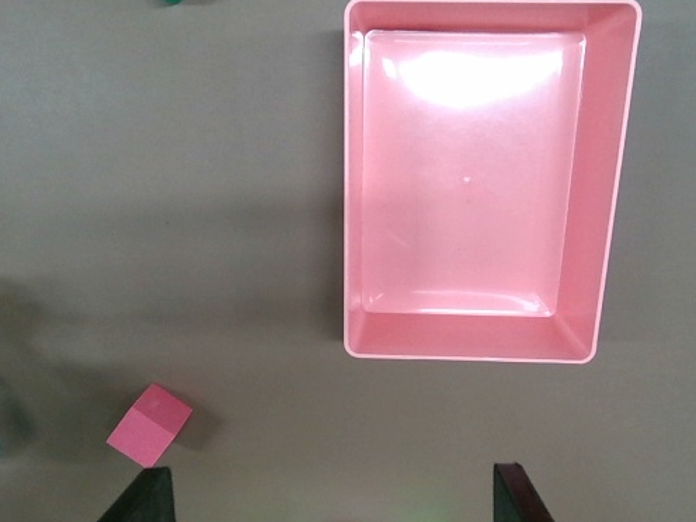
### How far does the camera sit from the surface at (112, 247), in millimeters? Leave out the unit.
627

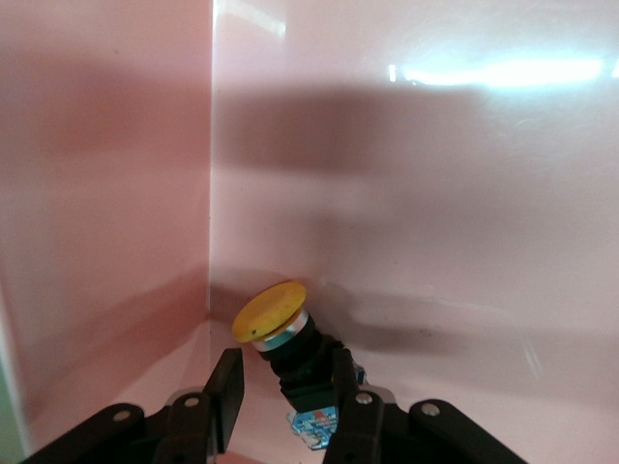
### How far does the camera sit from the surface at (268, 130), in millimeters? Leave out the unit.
163

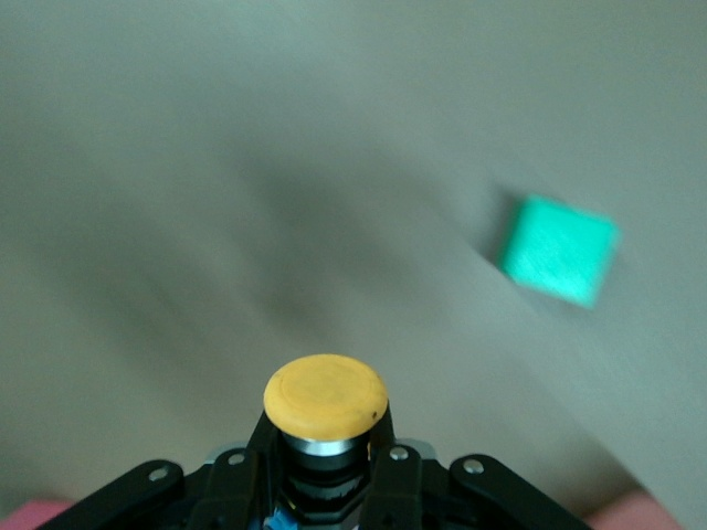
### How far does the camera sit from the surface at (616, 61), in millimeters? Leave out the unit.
270

